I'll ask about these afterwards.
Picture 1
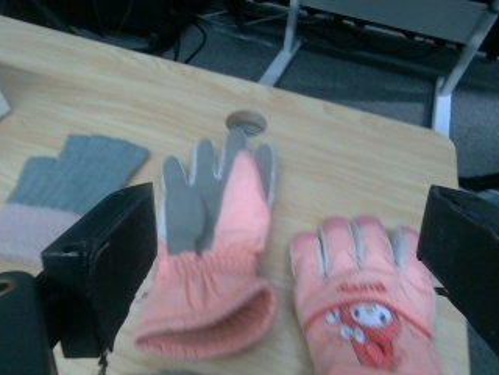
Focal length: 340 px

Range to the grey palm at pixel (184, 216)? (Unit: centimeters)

28.5

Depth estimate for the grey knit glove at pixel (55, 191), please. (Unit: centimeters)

31.7

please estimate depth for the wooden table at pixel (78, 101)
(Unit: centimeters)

42.1

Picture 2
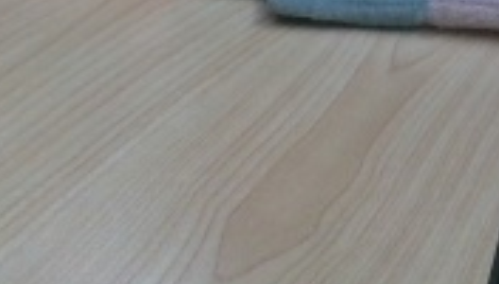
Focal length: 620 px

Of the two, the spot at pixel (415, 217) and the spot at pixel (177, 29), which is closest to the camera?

spot at pixel (415, 217)

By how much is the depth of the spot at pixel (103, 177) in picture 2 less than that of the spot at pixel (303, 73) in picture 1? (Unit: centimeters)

136.5

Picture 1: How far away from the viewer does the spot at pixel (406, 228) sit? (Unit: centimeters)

28.2

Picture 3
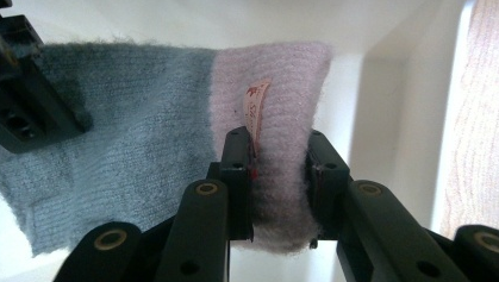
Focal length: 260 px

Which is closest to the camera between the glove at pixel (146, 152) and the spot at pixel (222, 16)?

glove at pixel (146, 152)

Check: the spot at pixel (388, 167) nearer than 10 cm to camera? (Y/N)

N

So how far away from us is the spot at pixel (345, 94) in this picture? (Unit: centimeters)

18.4

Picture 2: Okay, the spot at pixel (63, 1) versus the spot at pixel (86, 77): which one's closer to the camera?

spot at pixel (86, 77)

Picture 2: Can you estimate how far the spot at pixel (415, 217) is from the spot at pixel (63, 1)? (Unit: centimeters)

18.3

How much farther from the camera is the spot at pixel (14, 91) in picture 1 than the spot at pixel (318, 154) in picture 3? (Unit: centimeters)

34.1

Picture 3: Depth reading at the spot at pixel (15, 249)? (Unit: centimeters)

20.6

